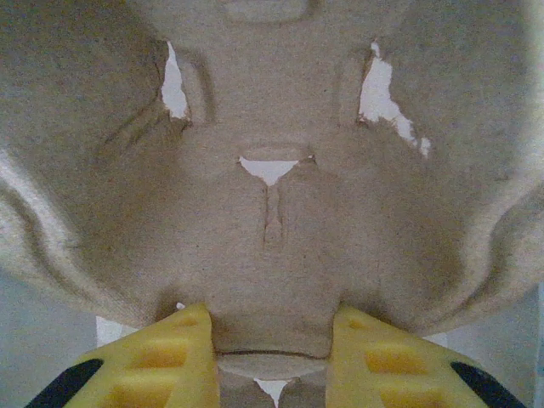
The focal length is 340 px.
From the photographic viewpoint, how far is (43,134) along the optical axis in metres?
0.064

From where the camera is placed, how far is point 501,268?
72 millimetres

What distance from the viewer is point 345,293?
0.085 metres

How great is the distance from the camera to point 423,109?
0.256ft

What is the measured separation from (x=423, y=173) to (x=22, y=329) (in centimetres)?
22.4

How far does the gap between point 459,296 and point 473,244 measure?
0.013 metres

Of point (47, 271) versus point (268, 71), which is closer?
point (47, 271)

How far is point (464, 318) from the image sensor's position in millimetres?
80

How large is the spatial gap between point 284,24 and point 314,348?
9.2 cm

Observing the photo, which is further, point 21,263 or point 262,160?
point 262,160

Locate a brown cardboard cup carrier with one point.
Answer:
(272,169)

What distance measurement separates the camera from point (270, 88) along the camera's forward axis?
4.26 inches

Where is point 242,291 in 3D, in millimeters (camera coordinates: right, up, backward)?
(-7, -22, -85)

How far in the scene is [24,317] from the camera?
193 millimetres

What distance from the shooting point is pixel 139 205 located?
91 mm

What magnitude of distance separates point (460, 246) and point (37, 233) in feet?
0.289

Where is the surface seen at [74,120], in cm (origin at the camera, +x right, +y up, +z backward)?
(-4.2, 1.8, -7.1)

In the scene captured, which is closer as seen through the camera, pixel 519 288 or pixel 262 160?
pixel 519 288
